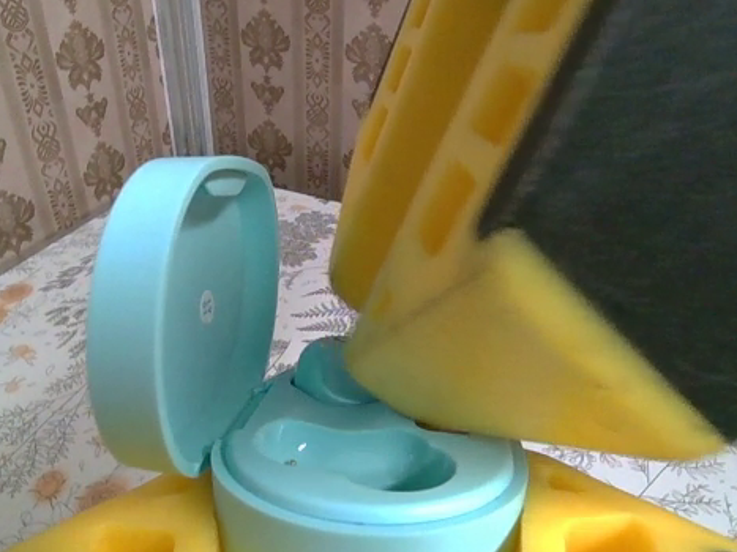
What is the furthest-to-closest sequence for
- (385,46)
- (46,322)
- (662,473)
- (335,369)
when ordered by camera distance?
(385,46) > (46,322) > (662,473) > (335,369)

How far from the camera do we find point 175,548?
0.064m

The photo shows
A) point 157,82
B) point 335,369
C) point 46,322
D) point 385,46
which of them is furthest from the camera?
point 157,82

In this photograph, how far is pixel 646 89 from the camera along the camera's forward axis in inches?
1.73

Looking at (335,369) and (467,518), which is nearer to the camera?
(467,518)

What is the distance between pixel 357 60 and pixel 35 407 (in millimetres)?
491

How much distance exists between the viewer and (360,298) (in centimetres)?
10.6

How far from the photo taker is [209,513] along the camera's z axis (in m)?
0.070

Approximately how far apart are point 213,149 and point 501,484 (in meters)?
0.846

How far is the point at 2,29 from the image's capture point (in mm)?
564

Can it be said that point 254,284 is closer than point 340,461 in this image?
No

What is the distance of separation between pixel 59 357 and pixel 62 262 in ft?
0.483

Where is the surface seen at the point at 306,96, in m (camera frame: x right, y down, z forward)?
(-0.076, -0.222, 0.756)

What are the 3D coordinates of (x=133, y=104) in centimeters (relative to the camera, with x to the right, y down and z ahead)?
(-29.1, -21.2, 74.8)

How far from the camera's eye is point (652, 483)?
1.369 feet

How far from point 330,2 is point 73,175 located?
35.1cm

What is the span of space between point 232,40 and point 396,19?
222 millimetres

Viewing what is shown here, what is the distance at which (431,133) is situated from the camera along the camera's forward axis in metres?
0.096

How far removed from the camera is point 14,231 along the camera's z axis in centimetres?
63.3

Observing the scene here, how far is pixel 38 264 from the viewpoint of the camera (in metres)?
0.600

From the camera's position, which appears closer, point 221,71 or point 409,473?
point 409,473

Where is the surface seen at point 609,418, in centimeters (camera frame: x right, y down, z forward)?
(2.3, 1.4, 5.9)

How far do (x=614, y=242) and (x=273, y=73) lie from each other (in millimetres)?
764
